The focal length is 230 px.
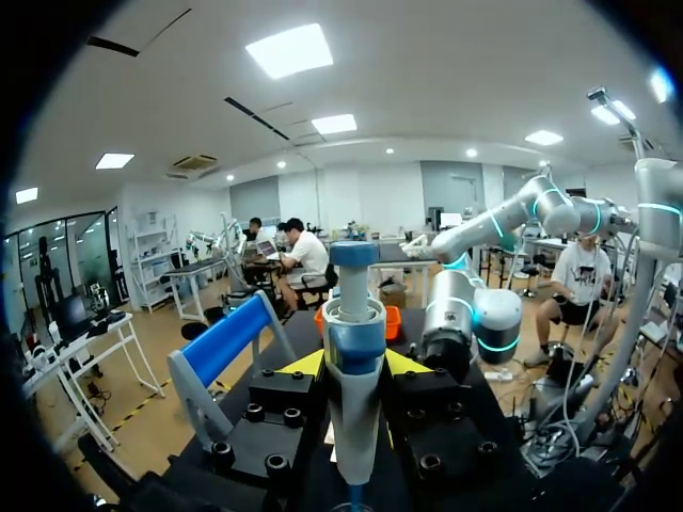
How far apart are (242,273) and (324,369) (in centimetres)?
347.7

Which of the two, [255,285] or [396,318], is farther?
[255,285]

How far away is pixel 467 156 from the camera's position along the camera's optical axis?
171.77 inches

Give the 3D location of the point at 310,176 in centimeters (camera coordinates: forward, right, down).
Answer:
(534.3, -107.4, -229.0)

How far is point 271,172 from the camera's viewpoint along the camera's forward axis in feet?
16.268

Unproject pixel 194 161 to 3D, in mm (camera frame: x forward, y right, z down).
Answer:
(3034, -2852, -1910)

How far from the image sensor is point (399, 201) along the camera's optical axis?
5.325 m

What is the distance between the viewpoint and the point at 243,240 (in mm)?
3179

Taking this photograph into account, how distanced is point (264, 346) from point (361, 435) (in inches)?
91.86

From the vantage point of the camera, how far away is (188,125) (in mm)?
1812

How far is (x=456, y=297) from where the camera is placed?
1.328 ft

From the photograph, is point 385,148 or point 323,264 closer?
point 323,264

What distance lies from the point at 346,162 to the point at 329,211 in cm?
128.0

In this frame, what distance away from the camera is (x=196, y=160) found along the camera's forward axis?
3.020 metres

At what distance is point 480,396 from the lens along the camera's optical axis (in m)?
0.421

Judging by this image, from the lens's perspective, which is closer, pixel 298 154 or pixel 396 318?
pixel 396 318

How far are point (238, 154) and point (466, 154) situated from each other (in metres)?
4.760

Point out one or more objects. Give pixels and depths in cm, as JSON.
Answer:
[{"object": "pipette", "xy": [352, 428], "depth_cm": 8.5}]
